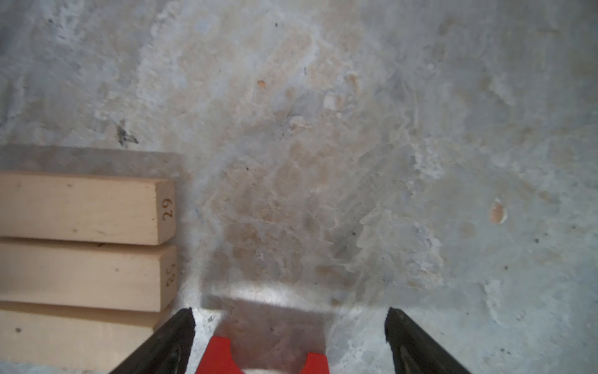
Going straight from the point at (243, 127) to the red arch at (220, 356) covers 0.099 m.
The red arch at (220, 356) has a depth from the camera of 0.098 m.
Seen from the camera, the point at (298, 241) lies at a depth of 0.101 m.
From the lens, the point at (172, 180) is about 0.096 m away.
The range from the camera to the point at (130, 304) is 0.092 m.
